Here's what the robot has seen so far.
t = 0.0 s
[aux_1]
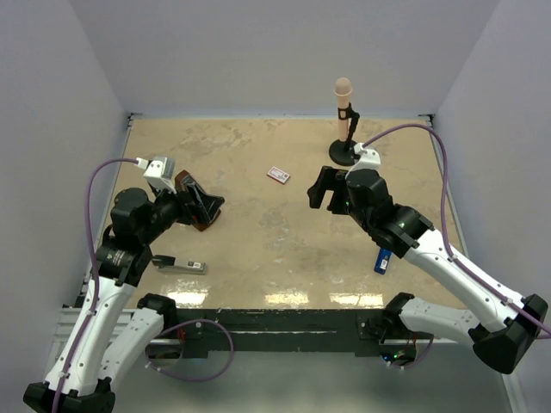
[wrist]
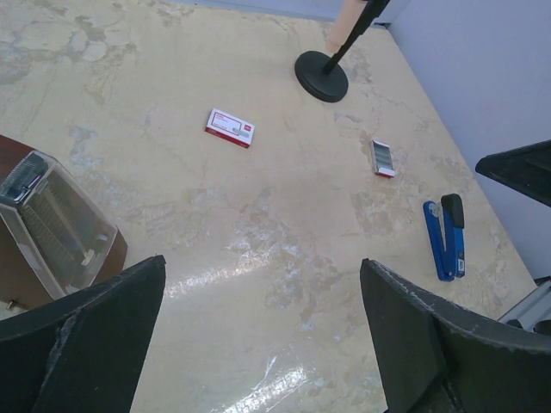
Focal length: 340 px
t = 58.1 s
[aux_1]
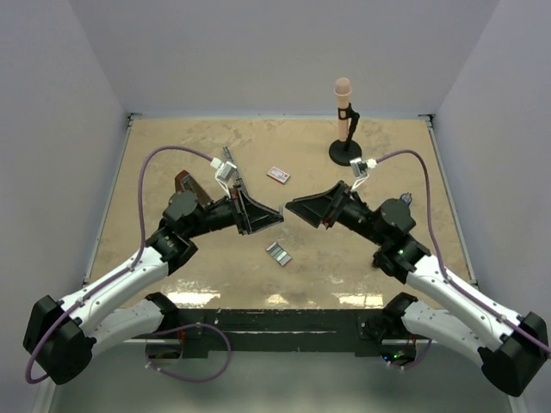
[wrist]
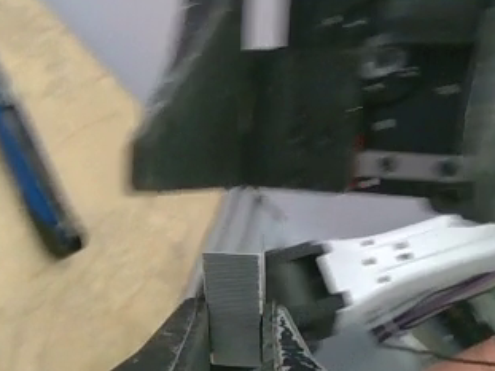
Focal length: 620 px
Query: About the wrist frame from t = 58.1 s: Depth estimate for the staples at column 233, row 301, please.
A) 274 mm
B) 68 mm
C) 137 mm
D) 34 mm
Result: C
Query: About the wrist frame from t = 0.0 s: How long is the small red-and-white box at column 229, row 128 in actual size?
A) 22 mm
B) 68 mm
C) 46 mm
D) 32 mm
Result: B
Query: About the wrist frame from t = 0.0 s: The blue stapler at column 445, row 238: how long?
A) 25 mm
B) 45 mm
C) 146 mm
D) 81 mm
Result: C
